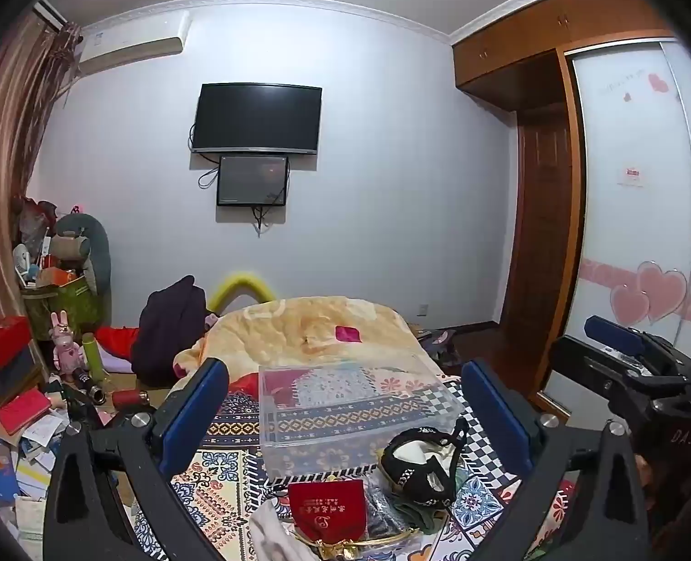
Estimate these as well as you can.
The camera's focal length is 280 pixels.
which farther the surface at (330,442) or the surface at (429,176): The surface at (429,176).
the surface at (411,197) depth estimate: 1.83 metres.
est. distance the surface at (330,442) to the surface at (411,197): 1.79 metres.
depth at the surface at (157,94): 1.14 metres.
the surface at (356,311)-to-surface at (285,126) depth gap: 0.39 metres.
